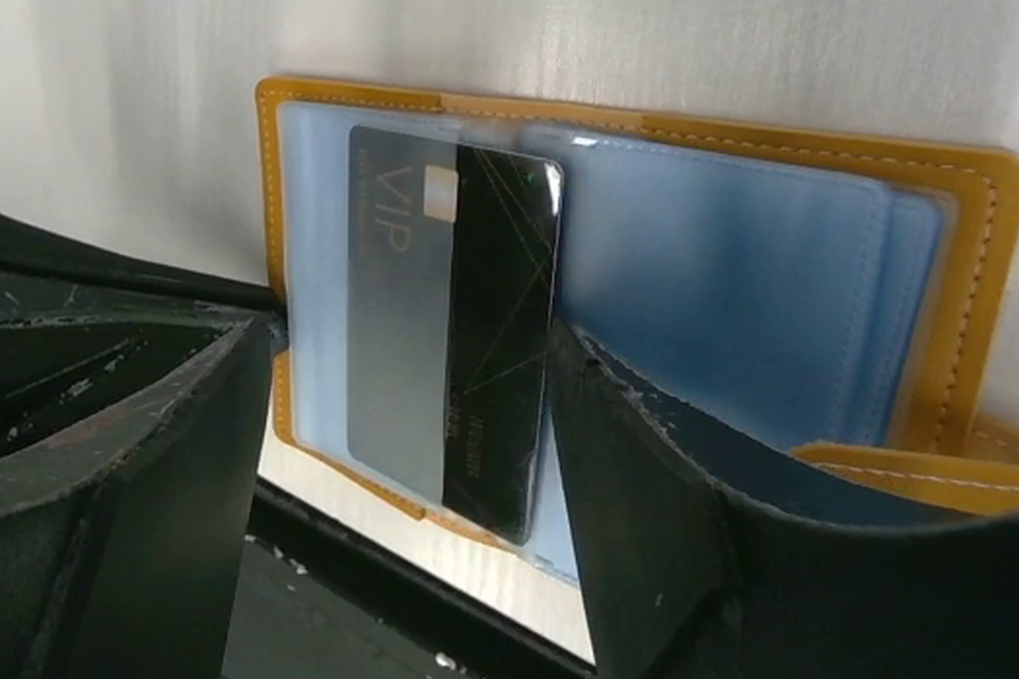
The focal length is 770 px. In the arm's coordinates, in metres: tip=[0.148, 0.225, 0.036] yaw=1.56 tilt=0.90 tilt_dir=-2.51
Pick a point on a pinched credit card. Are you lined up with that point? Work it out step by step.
Pinched credit card: pixel (454, 226)
Where the gripper would land if lowered vertically: (460, 316)
Offset right in the image ≈ -0.001 m
Offset up in the image ≈ 0.019 m
Image right, in the arm's axes = (cos(yaw), sin(yaw)) = (cos(1.56), sin(1.56)) = (0.011, 1.000)
Image up, in the arm's axes = (-sin(yaw), cos(yaw)) = (-1.000, 0.011)
Move = offset right × image right + offset up × image up = -0.001 × (0.011, 1.000) + 0.019 × (-1.000, 0.011) = (-0.019, -0.001) m
New position = tip + move = (0.148, 0.225) + (-0.019, -0.001) = (0.129, 0.224) m
Distance to move = √((-0.019)² + (-0.001)²) = 0.019 m
Lined up (within 0.02 m)? 0.019 < 0.02, so yes
